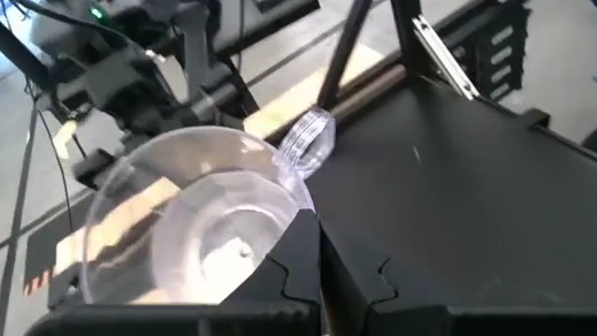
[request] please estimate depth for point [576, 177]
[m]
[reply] approximately 0.443 m
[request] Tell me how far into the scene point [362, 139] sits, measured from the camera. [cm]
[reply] approximately 60.5 cm
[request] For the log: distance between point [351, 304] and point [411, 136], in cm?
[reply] approximately 53.4 cm
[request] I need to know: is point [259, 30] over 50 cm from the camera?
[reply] yep
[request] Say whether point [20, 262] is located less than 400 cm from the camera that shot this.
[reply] yep
